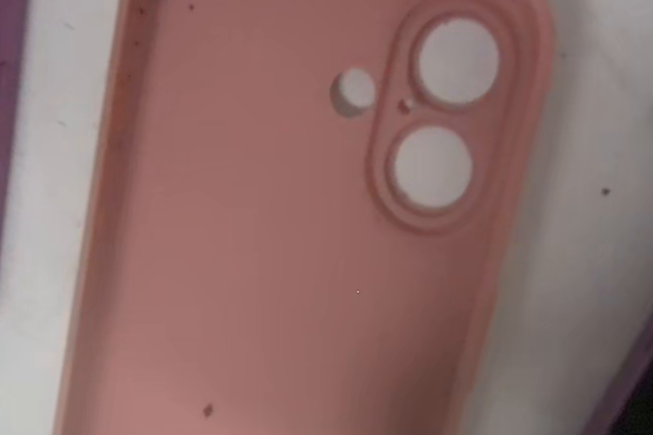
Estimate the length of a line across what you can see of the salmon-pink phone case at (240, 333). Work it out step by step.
Real span: about 7.9 cm
Edge pixels: (77, 293), (468, 389)
Span in the image = sqrt((468 - 77)^2 + (389 - 293)^2) = 403 px
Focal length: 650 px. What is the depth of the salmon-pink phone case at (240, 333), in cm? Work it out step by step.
Depth = focal length * real span / span in the image = 650 * 7.9 / 403 = 12.7 cm
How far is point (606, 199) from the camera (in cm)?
11.2
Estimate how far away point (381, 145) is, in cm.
11.7
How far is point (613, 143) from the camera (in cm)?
11.1
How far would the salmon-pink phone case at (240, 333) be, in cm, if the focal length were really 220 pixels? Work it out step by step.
Depth = focal length * real span / span in the image = 220 * 7.9 / 403 = 4.3 cm
